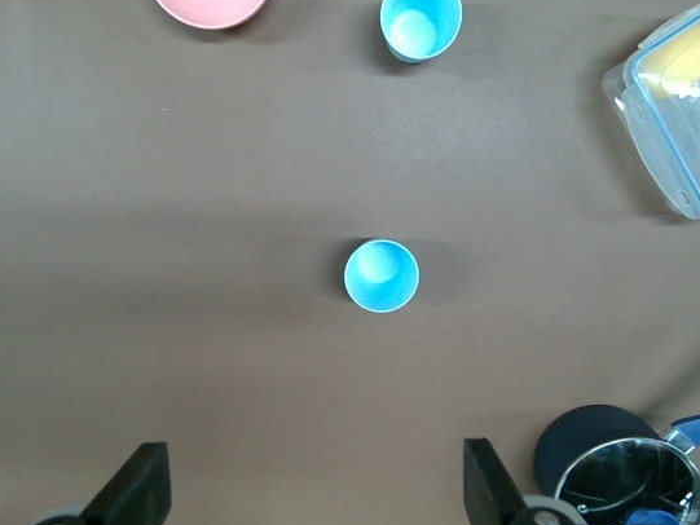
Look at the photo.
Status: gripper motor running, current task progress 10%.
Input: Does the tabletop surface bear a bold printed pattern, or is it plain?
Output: The surface is plain, with only soft shadows and reflections visible on it.
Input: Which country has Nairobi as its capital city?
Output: Nairobi is the capital city of Kenya.
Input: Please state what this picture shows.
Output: The picture shows a grey-brown surface viewed from above, with blue cups, a pink dish, a clear lidded container and a dark pot around it, and gripper fingers at the lower edge.
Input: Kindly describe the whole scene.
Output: Several kitchen items are spread across a plain grey-brown surface. A small blue cup stands near the centre, with another blue cup and part of a pink dish at the top, and a clear container with a blue-edged lid at the upper right. A dark pot with a glass lid is at the lower right, and two black gripper fingers extend in from the bottom edge.
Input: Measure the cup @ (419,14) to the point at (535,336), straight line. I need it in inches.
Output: 15.6in
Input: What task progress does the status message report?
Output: The reported task progress is 10%.
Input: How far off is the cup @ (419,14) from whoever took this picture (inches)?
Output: 21.3in
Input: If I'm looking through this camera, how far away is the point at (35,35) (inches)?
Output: 21.9in
